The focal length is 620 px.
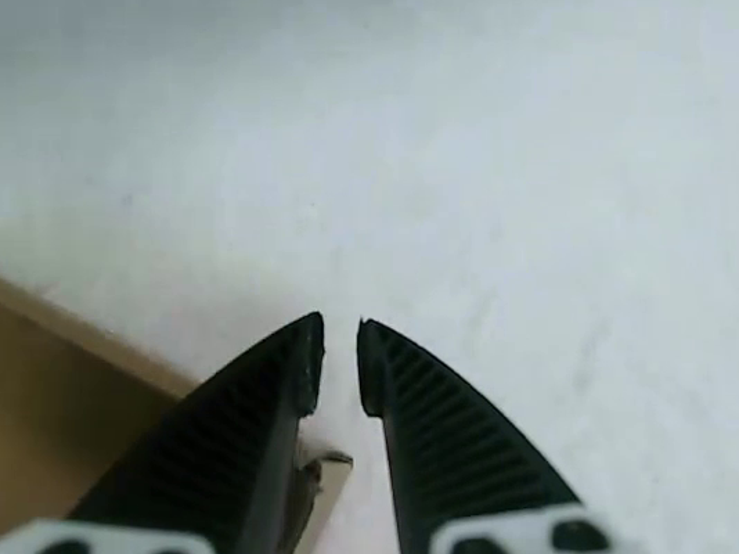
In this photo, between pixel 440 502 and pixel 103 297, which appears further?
pixel 103 297

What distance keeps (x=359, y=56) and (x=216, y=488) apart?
0.174 m

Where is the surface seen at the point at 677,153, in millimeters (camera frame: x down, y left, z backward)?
(-39, -98, -196)

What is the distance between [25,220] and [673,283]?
0.211 metres

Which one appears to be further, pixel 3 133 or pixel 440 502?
pixel 3 133

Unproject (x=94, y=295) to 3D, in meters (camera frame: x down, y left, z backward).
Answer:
(0.006, 0.088, -0.204)

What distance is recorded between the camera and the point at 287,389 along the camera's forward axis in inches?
4.60

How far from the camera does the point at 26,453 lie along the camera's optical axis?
0.611 feet

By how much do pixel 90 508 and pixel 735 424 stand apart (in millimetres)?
158

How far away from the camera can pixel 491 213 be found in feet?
0.645

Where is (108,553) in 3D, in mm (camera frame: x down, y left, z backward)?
(32, 31, -74)

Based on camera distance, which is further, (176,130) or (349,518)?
(176,130)

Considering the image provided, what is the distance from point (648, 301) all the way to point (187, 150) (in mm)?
159

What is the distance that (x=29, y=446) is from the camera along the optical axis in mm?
187

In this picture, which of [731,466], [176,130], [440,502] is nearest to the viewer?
[440,502]

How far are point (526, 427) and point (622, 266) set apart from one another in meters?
0.056

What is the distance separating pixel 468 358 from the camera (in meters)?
0.182

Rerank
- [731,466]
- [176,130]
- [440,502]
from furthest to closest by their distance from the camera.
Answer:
[176,130]
[731,466]
[440,502]

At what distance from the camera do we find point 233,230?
0.207 m

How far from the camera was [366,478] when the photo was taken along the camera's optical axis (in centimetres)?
17.4

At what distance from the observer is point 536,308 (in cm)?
18.4

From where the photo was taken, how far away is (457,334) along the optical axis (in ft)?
0.605

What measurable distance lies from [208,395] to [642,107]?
168 mm
